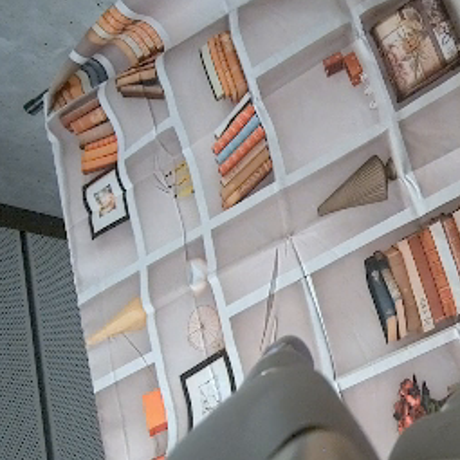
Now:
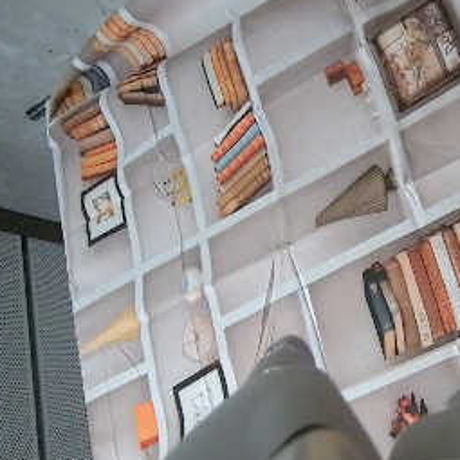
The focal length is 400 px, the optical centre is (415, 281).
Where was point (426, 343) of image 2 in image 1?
[427, 328]
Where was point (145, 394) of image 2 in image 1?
[152, 382]
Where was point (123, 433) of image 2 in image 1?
[132, 421]
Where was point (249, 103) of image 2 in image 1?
[249, 95]
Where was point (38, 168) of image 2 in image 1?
[36, 163]
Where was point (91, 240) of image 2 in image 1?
[94, 233]
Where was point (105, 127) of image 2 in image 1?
[104, 120]
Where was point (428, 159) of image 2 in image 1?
[427, 149]
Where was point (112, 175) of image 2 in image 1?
[113, 168]
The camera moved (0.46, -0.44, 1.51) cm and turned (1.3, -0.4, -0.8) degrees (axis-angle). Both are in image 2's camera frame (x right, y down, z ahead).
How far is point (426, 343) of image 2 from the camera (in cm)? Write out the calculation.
Same point in image 1: (427, 328)
Lens distortion: small, but non-square pixels can throw off triangulation
Depth by eye ≈ 51.3 cm
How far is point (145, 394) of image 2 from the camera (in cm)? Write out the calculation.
Same point in image 1: (152, 382)
Lens distortion: small, but non-square pixels can throw off triangulation
Depth by eye ≈ 64.3 cm
